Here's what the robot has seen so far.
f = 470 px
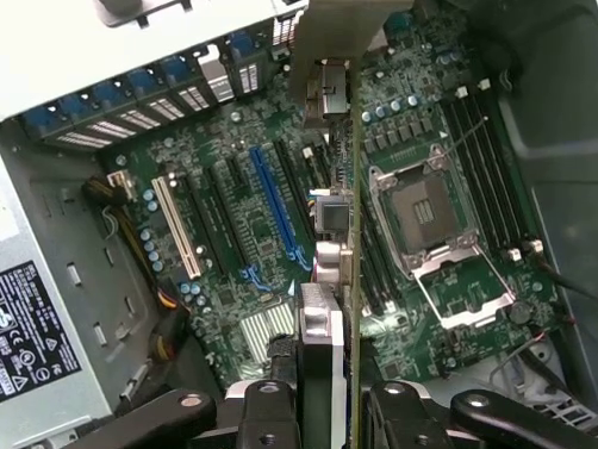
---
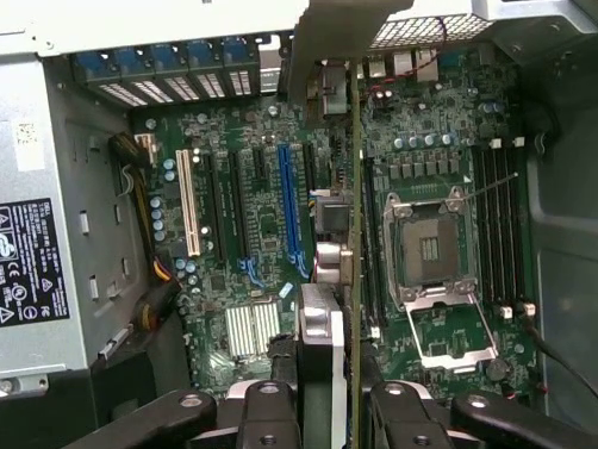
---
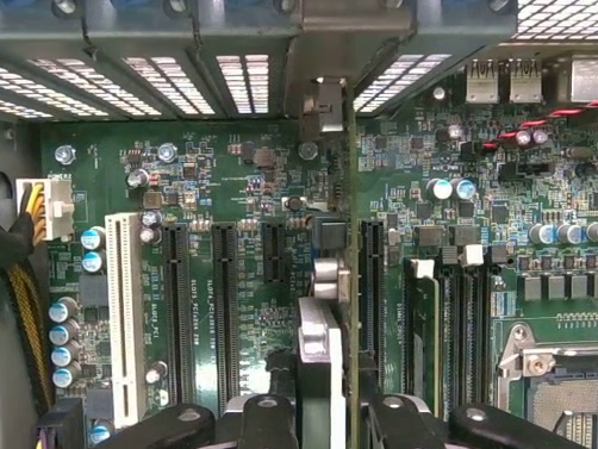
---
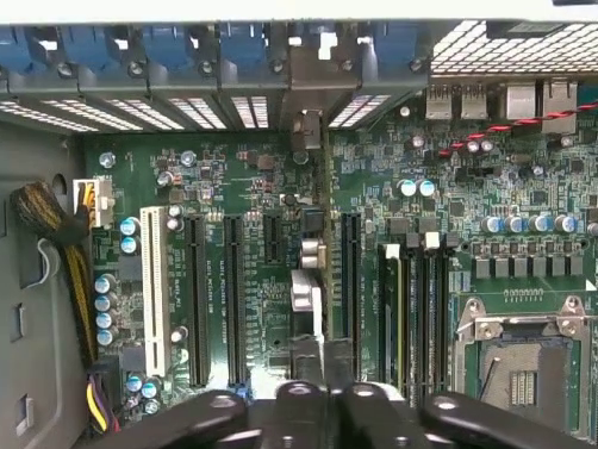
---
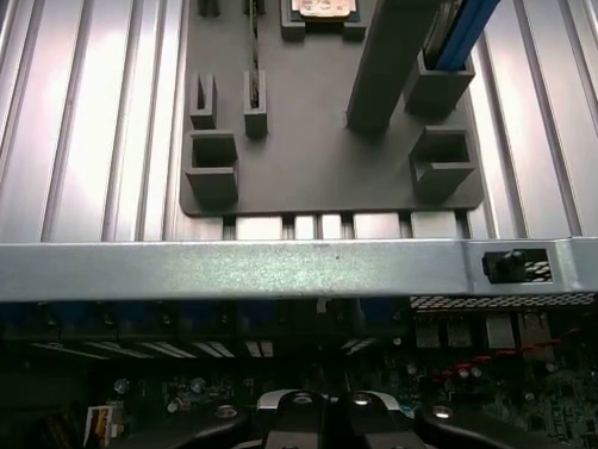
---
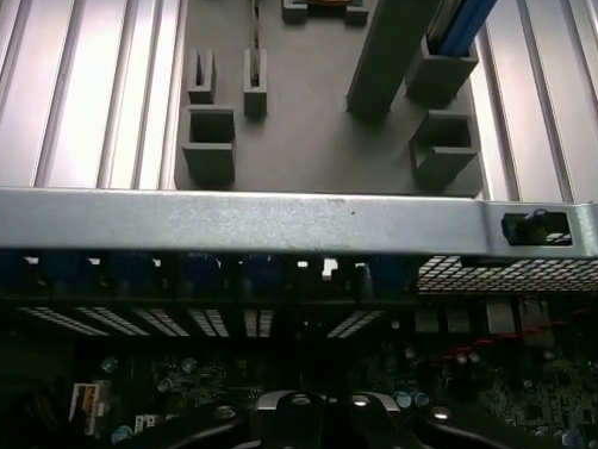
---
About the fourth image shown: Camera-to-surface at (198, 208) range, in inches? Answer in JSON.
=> {"estimate_in": 9.7}
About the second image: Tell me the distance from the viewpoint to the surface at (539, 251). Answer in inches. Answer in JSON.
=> {"estimate_in": 16.0}
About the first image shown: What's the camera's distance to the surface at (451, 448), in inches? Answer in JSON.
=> {"estimate_in": 3.4}
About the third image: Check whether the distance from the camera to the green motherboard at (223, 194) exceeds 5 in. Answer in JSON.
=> {"estimate": true}
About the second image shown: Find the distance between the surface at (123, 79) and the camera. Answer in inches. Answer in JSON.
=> {"estimate_in": 11.0}
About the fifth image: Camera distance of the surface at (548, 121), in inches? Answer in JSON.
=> {"estimate_in": 14.1}
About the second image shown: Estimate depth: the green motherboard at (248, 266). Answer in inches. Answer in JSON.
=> {"estimate_in": 15.2}
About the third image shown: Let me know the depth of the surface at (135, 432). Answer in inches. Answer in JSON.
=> {"estimate_in": 3.6}
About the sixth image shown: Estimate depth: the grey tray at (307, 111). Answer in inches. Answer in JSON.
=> {"estimate_in": 13.1}
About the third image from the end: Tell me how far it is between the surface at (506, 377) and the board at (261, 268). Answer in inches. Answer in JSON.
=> {"estimate_in": 5.8}
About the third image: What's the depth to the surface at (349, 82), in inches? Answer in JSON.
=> {"estimate_in": 4.9}
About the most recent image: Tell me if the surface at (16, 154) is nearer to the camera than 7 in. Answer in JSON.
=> {"estimate": false}
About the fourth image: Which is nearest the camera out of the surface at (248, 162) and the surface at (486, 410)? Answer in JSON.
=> {"estimate": "surface at (486, 410)"}
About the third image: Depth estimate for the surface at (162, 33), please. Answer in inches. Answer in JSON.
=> {"estimate_in": 3.4}
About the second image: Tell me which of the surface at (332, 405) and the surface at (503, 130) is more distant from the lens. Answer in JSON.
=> {"estimate": "surface at (503, 130)"}
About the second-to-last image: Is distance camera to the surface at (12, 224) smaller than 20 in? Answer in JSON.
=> {"estimate": true}
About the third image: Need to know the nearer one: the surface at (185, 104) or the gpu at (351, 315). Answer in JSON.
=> {"estimate": "gpu at (351, 315)"}
